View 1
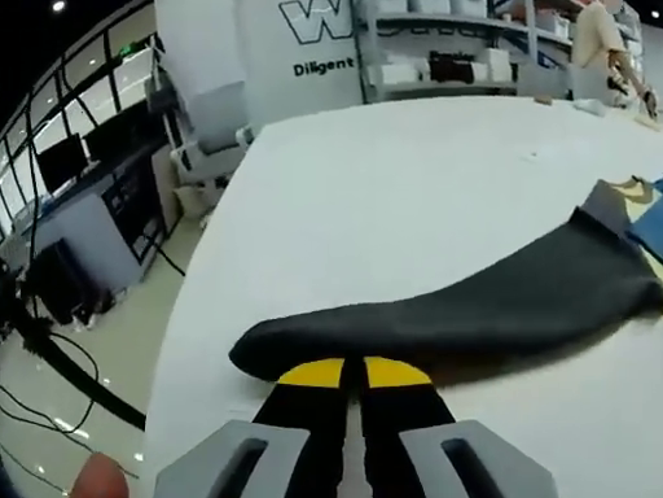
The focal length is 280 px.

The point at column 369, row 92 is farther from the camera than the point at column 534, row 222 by 1851 mm.
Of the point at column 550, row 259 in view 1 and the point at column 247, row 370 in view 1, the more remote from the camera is the point at column 550, row 259 in view 1.
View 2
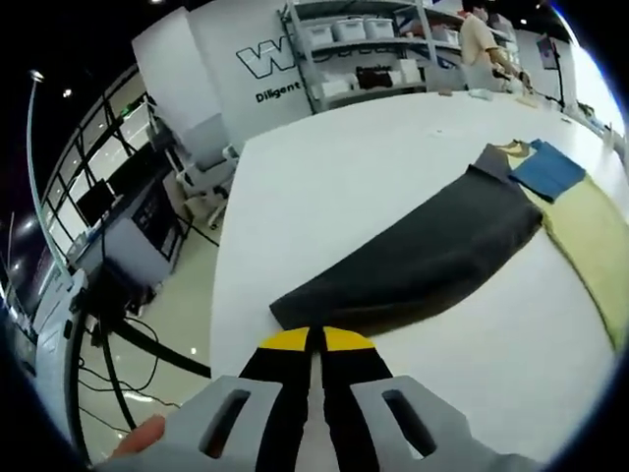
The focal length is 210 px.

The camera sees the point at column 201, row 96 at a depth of 1504 mm.
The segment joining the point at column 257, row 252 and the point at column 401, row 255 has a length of 170 mm.
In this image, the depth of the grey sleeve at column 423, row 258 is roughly 163 mm.
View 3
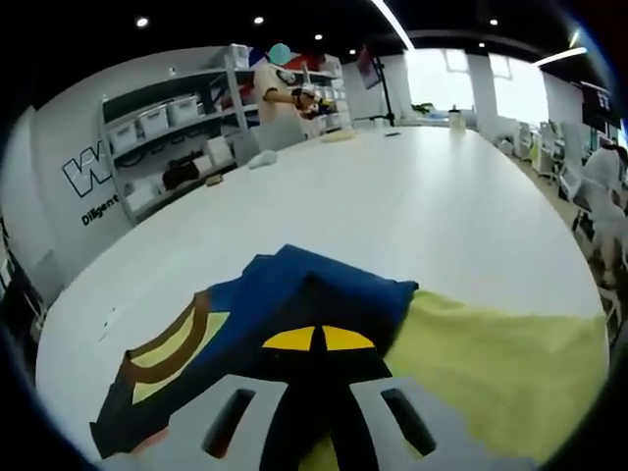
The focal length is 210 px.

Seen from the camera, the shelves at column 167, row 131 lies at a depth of 1306 mm.
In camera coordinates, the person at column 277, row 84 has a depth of 1161 mm.
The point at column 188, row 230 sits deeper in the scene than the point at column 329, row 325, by 251 mm.
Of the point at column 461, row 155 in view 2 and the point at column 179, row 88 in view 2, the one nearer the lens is the point at column 461, row 155 in view 2.
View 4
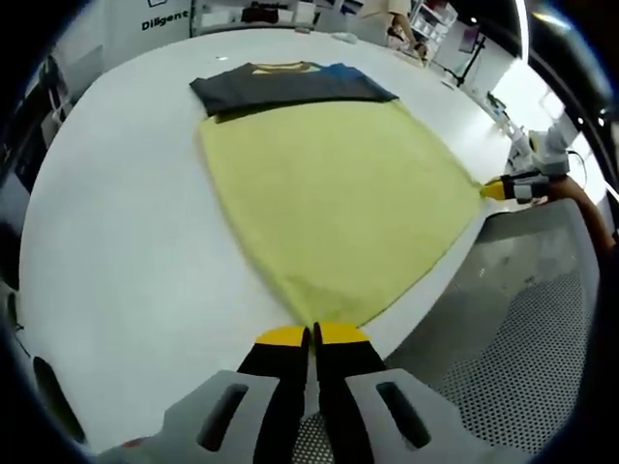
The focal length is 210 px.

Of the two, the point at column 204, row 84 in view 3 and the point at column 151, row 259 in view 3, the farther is the point at column 204, row 84 in view 3.
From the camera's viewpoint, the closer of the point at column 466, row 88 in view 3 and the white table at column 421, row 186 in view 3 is the white table at column 421, row 186 in view 3.
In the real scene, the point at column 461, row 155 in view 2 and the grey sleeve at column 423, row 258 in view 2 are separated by 261 mm, point to point.
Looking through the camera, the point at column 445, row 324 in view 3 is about 118 mm away.
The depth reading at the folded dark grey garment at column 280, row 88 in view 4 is 237 mm.
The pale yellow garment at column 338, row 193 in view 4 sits 174 mm from the camera.
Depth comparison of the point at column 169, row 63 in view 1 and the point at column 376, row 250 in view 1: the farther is the point at column 169, row 63 in view 1.
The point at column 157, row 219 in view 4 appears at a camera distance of 128 mm.
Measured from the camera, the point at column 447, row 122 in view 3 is 2076 mm away.
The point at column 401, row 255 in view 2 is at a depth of 174 mm.
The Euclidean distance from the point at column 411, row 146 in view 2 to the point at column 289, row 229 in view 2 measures 291 mm.
